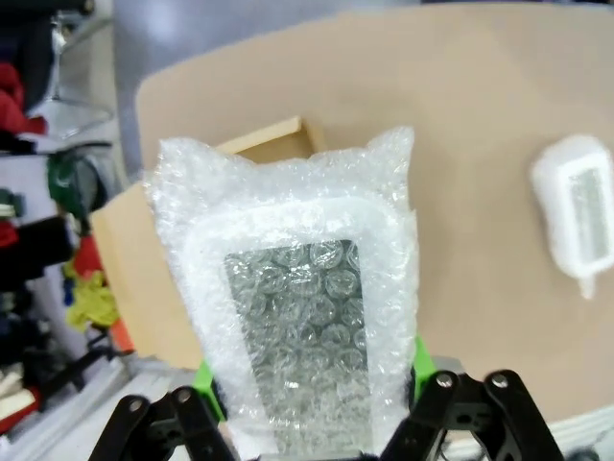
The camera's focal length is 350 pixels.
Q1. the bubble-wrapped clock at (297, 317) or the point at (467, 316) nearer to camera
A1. bubble-wrapped clock at (297, 317)

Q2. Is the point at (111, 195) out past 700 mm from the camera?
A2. yes

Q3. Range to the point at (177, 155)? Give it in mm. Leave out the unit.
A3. 106

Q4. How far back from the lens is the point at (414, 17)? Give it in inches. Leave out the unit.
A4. 13.4

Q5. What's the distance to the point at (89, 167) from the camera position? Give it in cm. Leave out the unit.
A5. 133.4

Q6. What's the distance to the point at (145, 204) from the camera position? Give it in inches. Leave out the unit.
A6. 14.7

